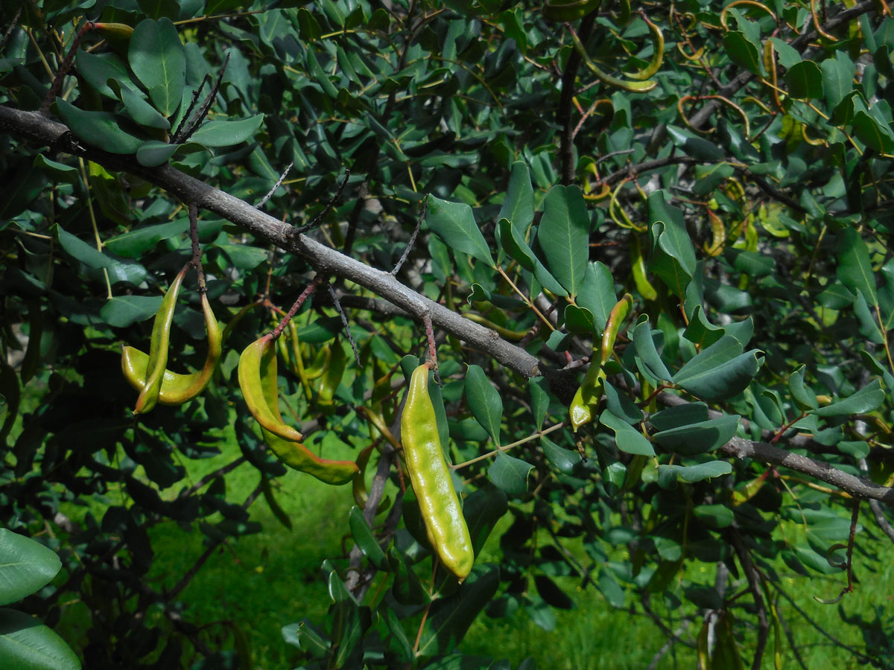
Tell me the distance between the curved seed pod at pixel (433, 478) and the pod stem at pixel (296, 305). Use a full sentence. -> A string stretched from the curved seed pod at pixel (433, 478) to the pod stem at pixel (296, 305) would measure 0.115 metres.
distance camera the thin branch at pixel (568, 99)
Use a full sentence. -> In camera coordinates, the thin branch at pixel (568, 99) has a depth of 0.751 metres.
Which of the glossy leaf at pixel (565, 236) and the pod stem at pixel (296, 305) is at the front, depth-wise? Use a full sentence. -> Comparing the glossy leaf at pixel (565, 236) with the pod stem at pixel (296, 305), the nearer to the camera is the pod stem.
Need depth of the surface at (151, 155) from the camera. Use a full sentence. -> The estimated depth of the surface at (151, 155) from the camera is 0.513 metres.
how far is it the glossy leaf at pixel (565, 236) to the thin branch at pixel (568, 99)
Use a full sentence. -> The segment joining the glossy leaf at pixel (565, 236) and the thin branch at pixel (568, 99) has a length of 0.216 metres.
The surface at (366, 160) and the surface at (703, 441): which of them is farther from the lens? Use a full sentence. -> Comparing how far the surface at (366, 160) and the surface at (703, 441) are from the camera, the farther is the surface at (366, 160).
